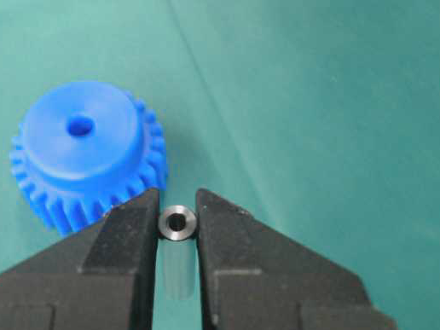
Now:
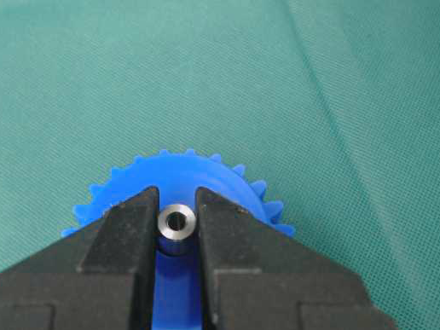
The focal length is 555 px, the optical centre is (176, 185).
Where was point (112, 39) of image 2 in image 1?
[49, 33]
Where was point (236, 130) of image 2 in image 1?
[135, 84]
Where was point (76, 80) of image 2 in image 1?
[23, 61]
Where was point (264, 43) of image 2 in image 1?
[155, 28]
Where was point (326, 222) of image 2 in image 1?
[194, 134]
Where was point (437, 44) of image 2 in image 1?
[274, 21]
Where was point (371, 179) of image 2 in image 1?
[225, 106]
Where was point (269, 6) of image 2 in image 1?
[159, 4]
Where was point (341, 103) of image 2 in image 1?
[207, 62]
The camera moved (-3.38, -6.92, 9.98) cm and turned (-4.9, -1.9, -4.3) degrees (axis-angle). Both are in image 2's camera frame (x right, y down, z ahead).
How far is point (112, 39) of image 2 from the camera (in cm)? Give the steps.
Same point in image 1: (49, 33)
Lens distortion: small
With the camera's turn undone = (49, 33) rotated by (4.9, 1.9, 4.3) degrees = (79, -27)
Parallax in y = -27 − 39 = -66 px
Pixels from centre = -27 − 185 = -212 px
Depth = (focal length × move down − pixels from centre × move ahead) ÷ parallax = (555 × (-6.92) − (-212) × 9.98) ÷ (-66) = (-3840.6 − (-2115.76)) ÷ (-66) = -1724.84 ÷ (-66) = 26.1 cm
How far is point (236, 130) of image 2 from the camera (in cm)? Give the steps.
Same point in image 1: (135, 84)
Lens distortion: small
With the camera's turn undone = (135, 84) rotated by (4.9, 1.9, 4.3) degrees = (162, 32)
Parallax in y = 32 − 130 = -98 px
Pixels from centre = 32 − 185 = -153 px
Depth = (focal length × move down − pixels from centre × move ahead) ÷ parallax = (555 × (-6.92) − (-153) × 9.98) ÷ (-98) = (-3840.6 − (-1526.94)) ÷ (-98) = -2313.66 ÷ (-98) = 23.6 cm
